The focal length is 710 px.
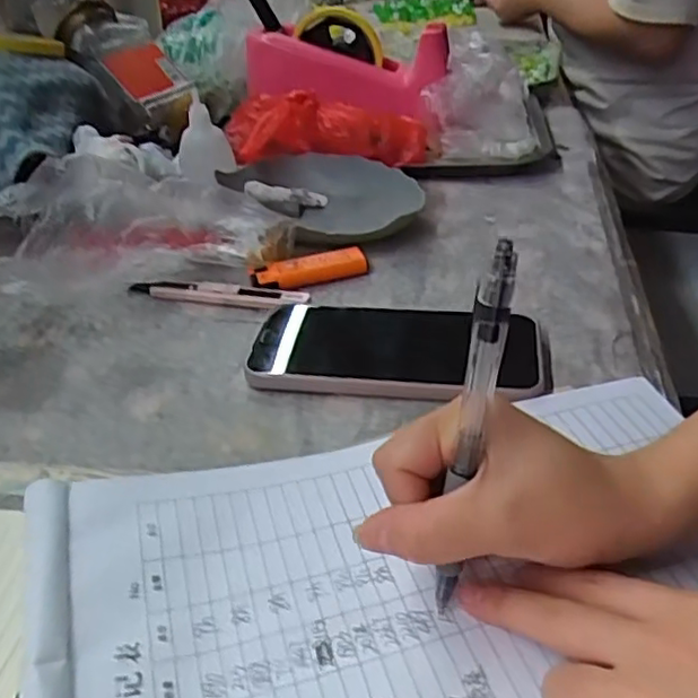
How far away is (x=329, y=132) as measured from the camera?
23.54 inches

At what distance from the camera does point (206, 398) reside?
1.293 ft

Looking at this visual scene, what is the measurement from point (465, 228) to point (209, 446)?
0.276 meters

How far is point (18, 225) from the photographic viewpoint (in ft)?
1.521

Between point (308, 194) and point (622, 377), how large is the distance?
311 millimetres

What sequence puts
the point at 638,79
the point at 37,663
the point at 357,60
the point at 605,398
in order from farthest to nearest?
the point at 638,79 → the point at 357,60 → the point at 605,398 → the point at 37,663

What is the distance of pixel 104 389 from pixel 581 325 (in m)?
0.281

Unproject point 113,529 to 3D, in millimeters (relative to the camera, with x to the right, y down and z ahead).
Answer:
(-97, 74, 295)

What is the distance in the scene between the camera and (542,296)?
0.460 m

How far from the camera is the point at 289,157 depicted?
0.619 meters

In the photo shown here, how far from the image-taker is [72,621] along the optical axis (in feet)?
0.844

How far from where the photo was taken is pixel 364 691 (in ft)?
0.804

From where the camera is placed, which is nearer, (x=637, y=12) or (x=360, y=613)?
(x=360, y=613)

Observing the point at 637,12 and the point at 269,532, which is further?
the point at 637,12

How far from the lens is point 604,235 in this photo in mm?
526

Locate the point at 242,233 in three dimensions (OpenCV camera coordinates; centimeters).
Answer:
(-7.5, -8.1, 50.0)

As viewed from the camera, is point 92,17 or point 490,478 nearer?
point 490,478

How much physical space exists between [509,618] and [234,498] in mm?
130

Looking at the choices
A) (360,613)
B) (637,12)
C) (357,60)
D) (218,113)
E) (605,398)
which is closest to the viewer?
(360,613)

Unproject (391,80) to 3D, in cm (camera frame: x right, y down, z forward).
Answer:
(4.0, -25.4, 67.6)

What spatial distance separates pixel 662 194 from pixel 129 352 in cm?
101.5

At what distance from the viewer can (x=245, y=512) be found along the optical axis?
12.31 inches

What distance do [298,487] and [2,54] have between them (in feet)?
1.528
